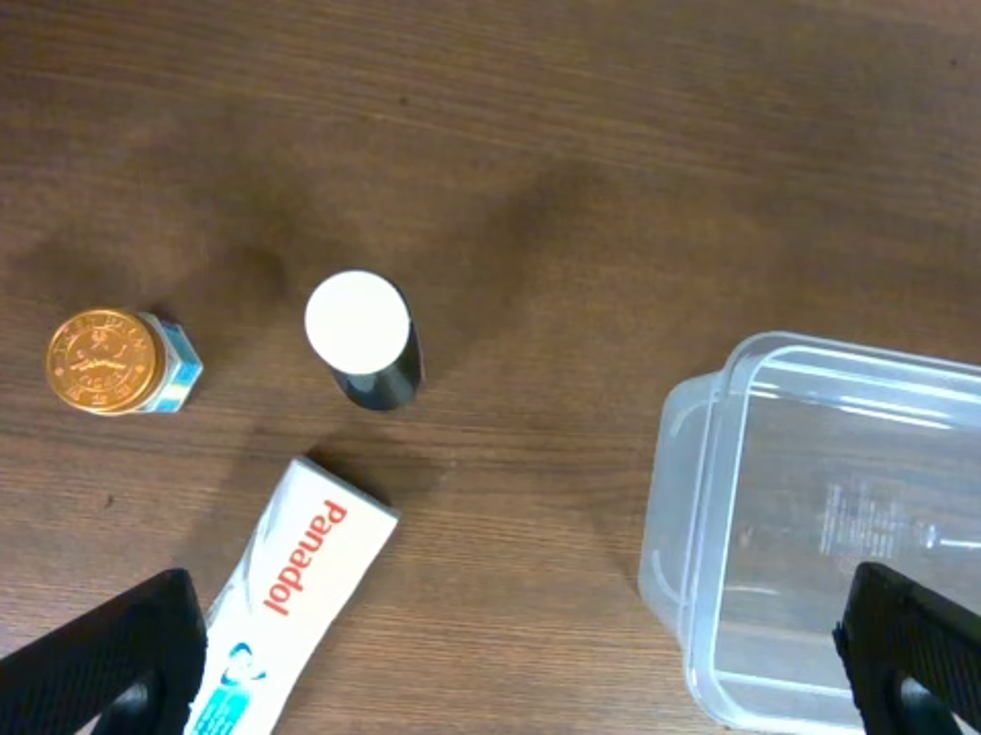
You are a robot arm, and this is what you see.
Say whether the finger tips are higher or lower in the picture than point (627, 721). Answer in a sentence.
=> In the picture, the finger tips appear higher than point (627, 721).
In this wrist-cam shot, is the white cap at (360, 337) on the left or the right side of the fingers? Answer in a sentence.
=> From the hand's current position, the white cap at (360, 337) is to the left.
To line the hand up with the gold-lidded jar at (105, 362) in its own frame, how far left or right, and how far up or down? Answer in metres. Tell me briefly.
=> Go 0.156 m left and 0.032 m down.
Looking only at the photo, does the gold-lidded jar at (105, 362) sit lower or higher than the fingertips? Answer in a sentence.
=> The gold-lidded jar at (105, 362) is higher in the photo.
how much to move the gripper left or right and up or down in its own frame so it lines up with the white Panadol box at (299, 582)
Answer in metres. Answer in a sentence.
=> It's 0.091 m left and 0.120 m down in the gripper's frame.
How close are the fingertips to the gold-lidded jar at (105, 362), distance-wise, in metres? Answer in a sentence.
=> From the fingertips, the distance to the gold-lidded jar at (105, 362) comes to 0.217 m.
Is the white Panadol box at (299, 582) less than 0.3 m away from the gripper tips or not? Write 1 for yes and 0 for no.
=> 1
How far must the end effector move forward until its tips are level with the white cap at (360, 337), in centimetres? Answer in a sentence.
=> In the gripper's forward direction, the gap from the tips to the white cap at (360, 337) measures 11.1 cm.
